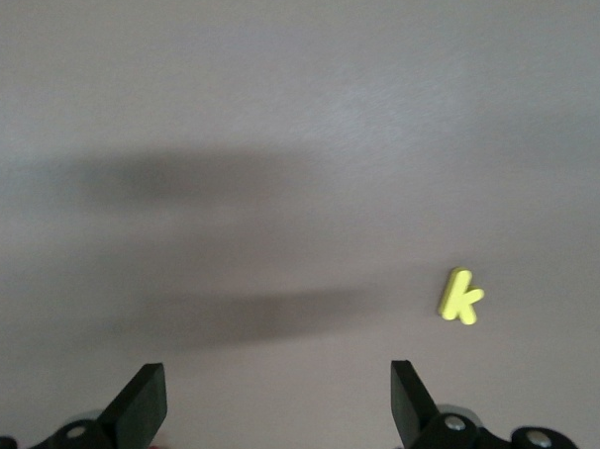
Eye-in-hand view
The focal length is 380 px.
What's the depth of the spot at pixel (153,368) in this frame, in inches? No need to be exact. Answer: 6 in
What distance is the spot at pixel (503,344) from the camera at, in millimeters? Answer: 252 mm
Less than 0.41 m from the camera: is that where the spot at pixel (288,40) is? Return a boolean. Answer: True
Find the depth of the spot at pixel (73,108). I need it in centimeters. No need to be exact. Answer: 21 cm
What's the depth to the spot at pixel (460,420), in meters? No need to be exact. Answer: 0.10 m
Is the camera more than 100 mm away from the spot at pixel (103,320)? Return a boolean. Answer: True
